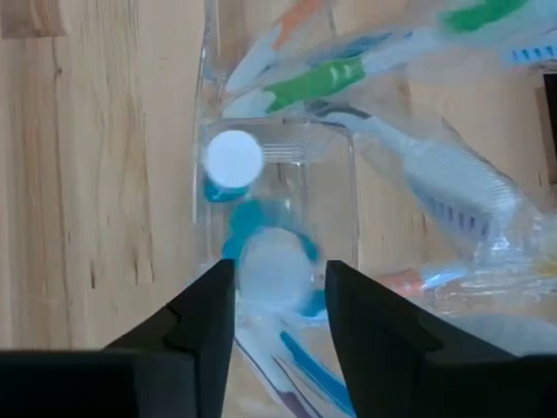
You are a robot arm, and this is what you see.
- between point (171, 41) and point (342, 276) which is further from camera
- point (171, 41)
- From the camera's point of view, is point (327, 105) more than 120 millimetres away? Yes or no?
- yes
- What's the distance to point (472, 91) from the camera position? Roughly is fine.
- roughly 268 millimetres
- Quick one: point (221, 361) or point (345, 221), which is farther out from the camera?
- point (345, 221)
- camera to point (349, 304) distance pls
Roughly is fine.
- roughly 86 millimetres
